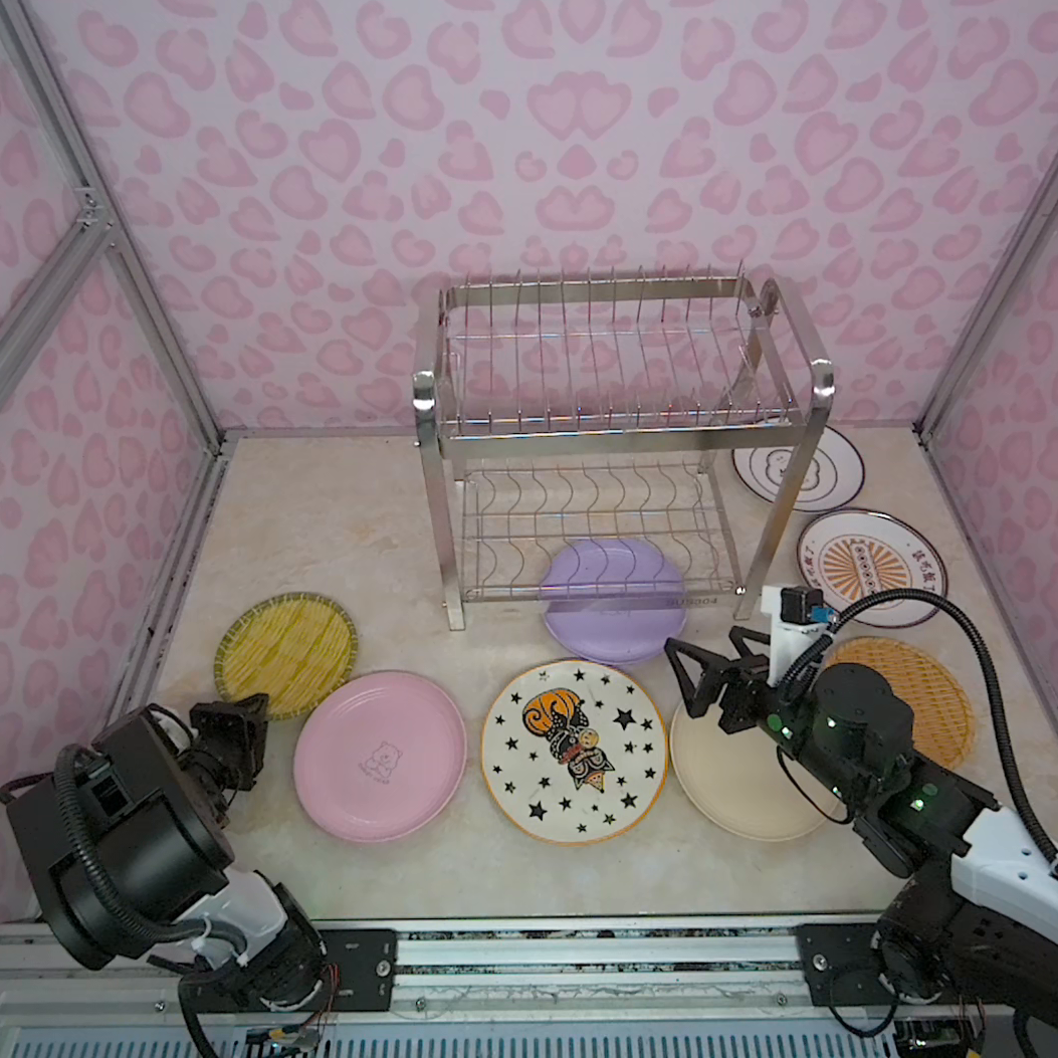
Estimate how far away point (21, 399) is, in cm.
83.4
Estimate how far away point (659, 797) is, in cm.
84.5
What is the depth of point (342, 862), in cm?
82.1
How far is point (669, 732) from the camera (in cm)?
87.6
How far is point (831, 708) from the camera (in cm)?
58.4
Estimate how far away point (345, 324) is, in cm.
110.6
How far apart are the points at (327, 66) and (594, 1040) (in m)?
1.051
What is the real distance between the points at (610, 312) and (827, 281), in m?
0.312
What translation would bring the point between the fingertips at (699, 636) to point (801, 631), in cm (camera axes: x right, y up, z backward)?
6.6, 2.6, 11.1
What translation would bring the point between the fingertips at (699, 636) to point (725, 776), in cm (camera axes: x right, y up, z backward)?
4.7, -17.4, -7.6
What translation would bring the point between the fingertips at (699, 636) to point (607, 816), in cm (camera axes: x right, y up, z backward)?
-9.1, -20.8, -4.9
